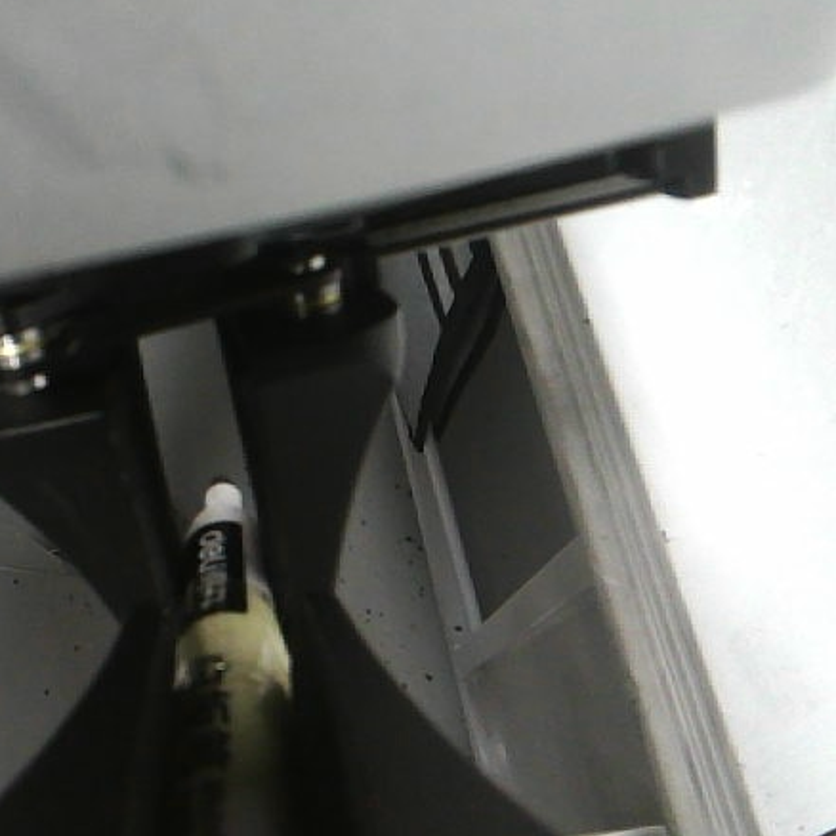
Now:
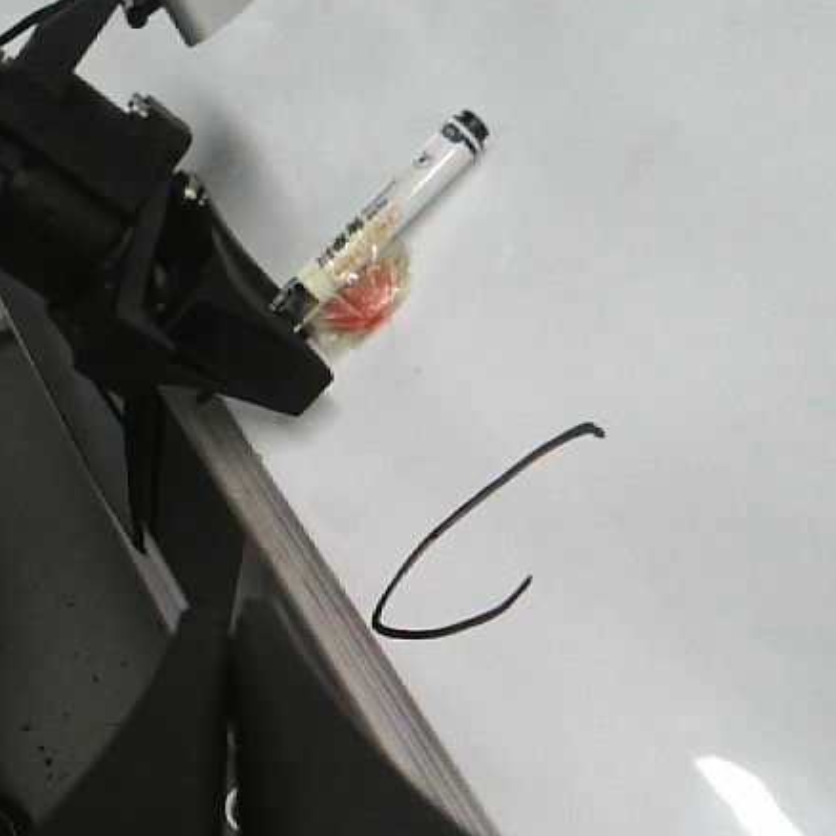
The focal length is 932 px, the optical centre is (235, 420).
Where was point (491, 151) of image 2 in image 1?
out of view
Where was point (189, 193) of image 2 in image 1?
moved
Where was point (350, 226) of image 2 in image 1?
out of view
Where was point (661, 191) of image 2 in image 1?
out of view
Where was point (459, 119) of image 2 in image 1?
out of view
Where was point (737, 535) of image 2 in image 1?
out of view
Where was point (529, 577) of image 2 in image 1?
out of view
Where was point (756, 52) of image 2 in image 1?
out of view
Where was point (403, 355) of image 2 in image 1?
out of view
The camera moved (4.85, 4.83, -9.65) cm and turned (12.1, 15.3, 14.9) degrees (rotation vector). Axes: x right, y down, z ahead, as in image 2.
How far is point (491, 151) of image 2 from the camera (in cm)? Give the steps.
Match in image 1: out of view, so can't triangulate
Depth by eye: about 33.3 cm
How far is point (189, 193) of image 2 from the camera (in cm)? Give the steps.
Match in image 1: it moved, so can't triangulate
Depth by eye: about 30.6 cm
